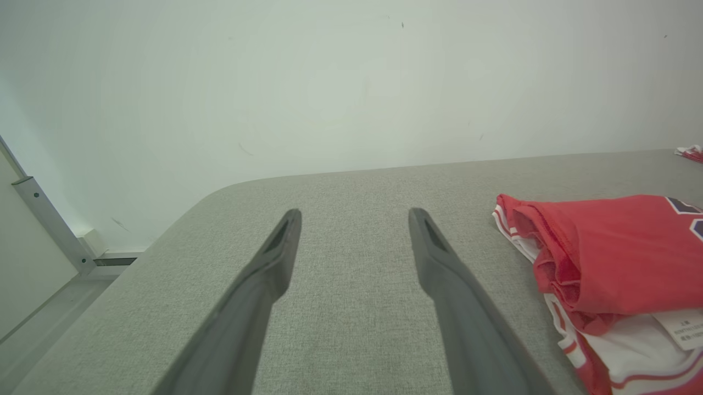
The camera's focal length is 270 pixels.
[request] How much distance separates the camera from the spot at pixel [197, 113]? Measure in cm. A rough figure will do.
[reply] 64
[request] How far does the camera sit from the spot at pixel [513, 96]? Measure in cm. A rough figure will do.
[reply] 61
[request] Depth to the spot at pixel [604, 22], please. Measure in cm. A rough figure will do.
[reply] 53
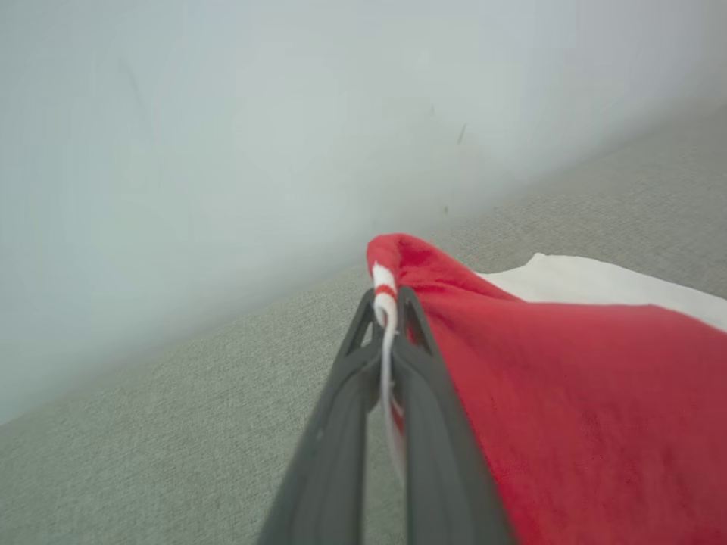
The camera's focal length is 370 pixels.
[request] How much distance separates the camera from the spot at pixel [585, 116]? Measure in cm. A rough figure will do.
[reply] 46
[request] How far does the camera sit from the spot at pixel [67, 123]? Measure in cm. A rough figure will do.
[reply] 29
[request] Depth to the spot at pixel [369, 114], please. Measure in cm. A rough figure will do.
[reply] 37
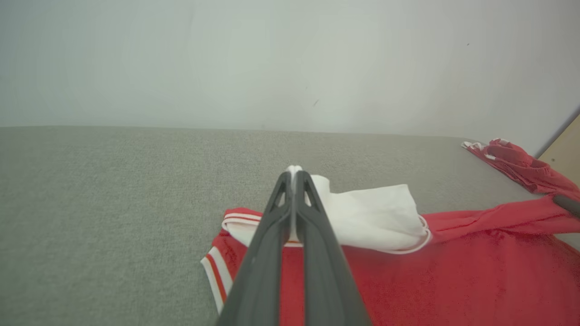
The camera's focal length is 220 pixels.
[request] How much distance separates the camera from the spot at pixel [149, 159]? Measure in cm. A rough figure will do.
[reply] 25
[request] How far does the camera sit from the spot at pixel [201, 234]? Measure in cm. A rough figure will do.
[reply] 18
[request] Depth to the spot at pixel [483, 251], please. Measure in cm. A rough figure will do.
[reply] 24
